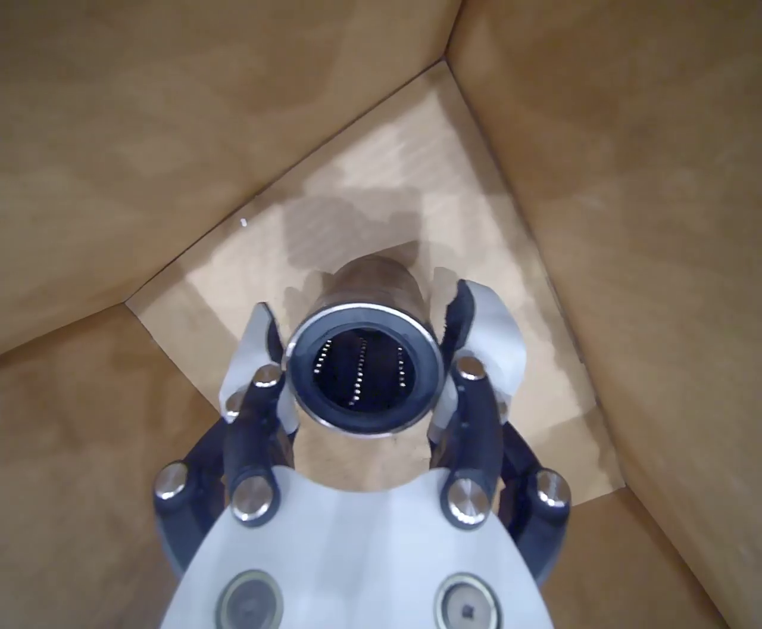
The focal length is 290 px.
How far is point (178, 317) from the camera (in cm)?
16.6
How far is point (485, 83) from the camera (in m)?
0.098
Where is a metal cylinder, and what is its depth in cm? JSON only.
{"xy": [364, 359], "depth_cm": 10.0}
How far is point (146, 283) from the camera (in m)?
0.160
